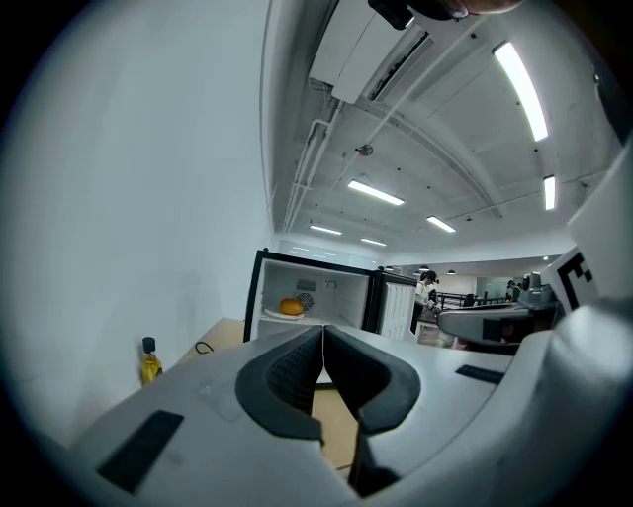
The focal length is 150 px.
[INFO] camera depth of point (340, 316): 62.6 centimeters.
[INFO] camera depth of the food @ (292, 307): 51.5 centimeters.
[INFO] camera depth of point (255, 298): 41.3 centimeters.
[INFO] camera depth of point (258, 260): 42.7 centimeters.
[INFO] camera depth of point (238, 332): 73.7 centimeters.
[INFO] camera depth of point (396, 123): 151.6 centimeters.
